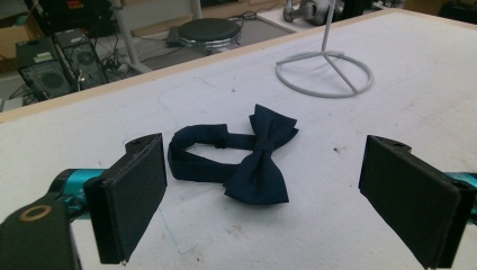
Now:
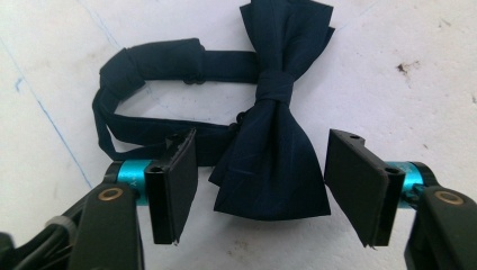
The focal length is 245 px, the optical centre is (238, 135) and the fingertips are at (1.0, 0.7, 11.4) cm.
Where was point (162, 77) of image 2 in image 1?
[204, 141]
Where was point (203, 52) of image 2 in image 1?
[228, 132]
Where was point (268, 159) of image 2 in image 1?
[255, 177]
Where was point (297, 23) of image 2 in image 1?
[277, 124]
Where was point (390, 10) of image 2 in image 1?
[330, 125]
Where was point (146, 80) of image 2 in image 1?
[196, 142]
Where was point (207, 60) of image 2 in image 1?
[229, 136]
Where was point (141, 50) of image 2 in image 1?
[196, 127]
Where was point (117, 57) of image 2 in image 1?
[184, 128]
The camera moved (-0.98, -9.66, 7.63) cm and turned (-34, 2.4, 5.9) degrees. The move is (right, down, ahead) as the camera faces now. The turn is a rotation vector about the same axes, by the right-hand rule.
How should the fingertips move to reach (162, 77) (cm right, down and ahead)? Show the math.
In image 1: (204, 141)
Lens distortion: small
Corrected for the turn = (204, 141) rotated by (34, -2.4, -5.9) degrees = (178, -17)
Shift in y = -17 − 77 = -94 px
Pixels from centre = -17 − 135 = -152 px
Depth = (focal length × move down − pixels from centre × move ahead) ÷ shift = (245 × (-9.66) − (-152) × 7.63) ÷ (-94) = (-2366.7 − (-1159.76)) ÷ (-94) = -1206.94 ÷ (-94) = 12.8 cm
Right of the camera = (x − centre x) × depth ÷ focal length = (162 − 238) × 12.8 ÷ 245 = -4.0 cm
Down from the camera = (y − centre y) × depth ÷ focal length = (77 − 135) × 12.8 ÷ 245 = -3.0 cm
From the fingertips = (right, down, depth) − fingertips = (-4.0, -3.0, 12.8) − (1.0, 0.7, 11.4) = (-5.0, -3.7, 1.4) cm
Would the fingertips close on that exact spot? no
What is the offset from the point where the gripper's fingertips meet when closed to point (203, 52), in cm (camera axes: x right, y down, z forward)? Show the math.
In image 1: (228, 132)
Lens distortion: small
Corrected for the turn = (228, 132) rotated by (34, -2.4, -5.9) degrees = (205, -33)
Shift in y = -33 − 52 = -85 px
Pixels from centre = -33 − 135 = -168 px
Depth = (focal length × move down − pixels from centre × move ahead) ÷ shift = (245 × (-9.66) − (-168) × 7.63) ÷ (-85) = (-2366.7 − (-1281.84)) ÷ (-85) = -1084.86 ÷ (-85) = 12.8 cm
Right of the camera = (x − centre x) × depth ÷ focal length = (203 − 238) × 12.8 ÷ 245 = -1.8 cm
Down from the camera = (y − centre y) × depth ÷ focal length = (52 − 135) × 12.8 ÷ 245 = -4.3 cm
From the fingertips = (right, down, depth) − fingertips = (-1.8, -4.3, 12.8) − (1.0, 0.7, 11.4) = (-2.8, -5.0, 1.4) cm
Would the fingertips close on that exact spot? no
